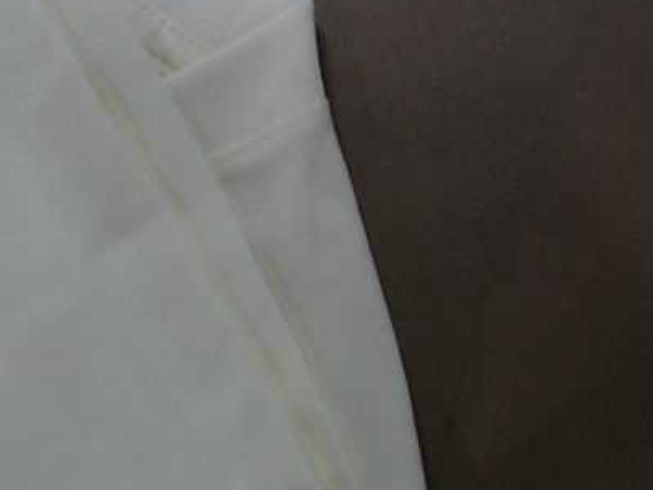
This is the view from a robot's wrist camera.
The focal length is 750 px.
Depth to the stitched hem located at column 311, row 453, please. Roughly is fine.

I'd estimate 151 mm.

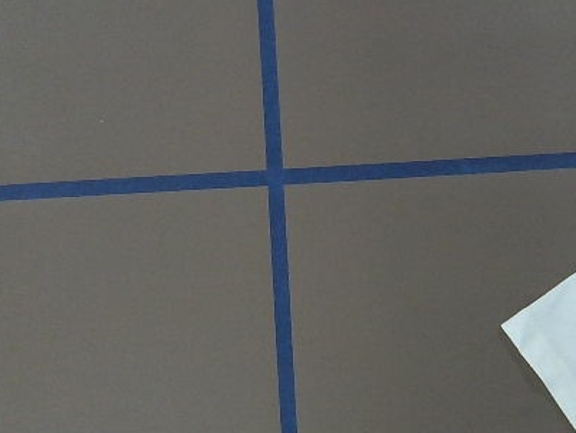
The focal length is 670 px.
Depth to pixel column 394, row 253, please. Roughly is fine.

I'd estimate 411 mm.

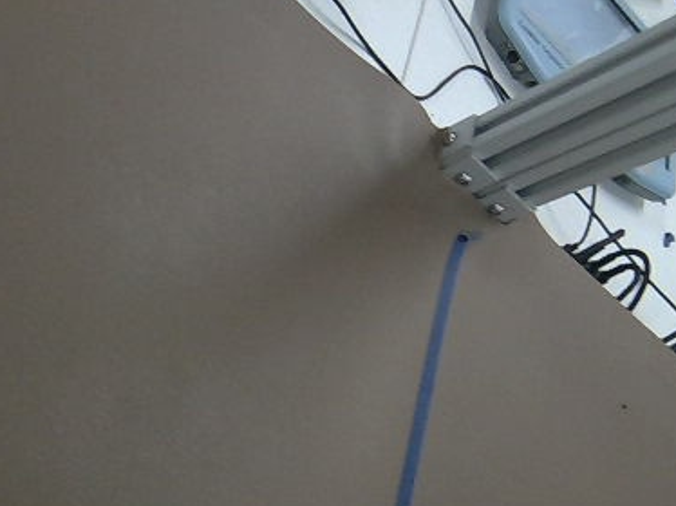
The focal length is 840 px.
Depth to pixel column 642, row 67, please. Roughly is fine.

I'd estimate 424 mm.

